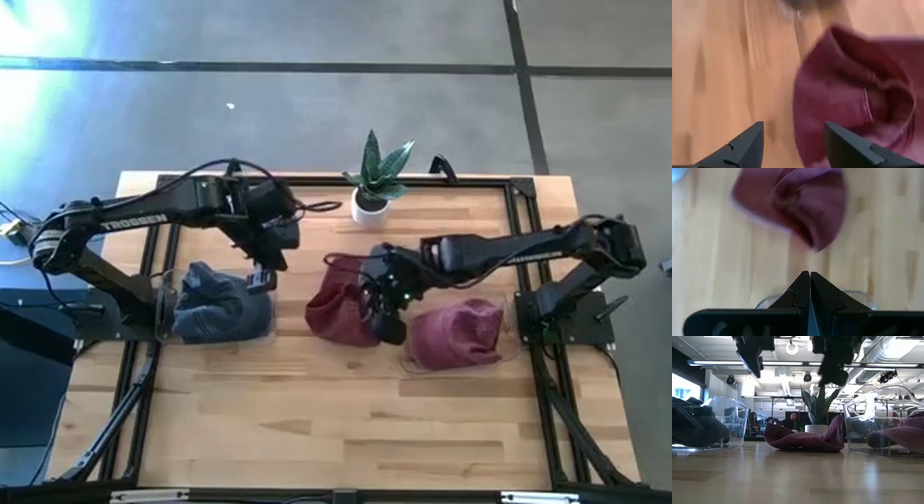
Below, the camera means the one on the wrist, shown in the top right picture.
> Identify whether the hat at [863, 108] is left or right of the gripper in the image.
right
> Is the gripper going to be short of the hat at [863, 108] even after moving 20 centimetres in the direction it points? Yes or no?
No
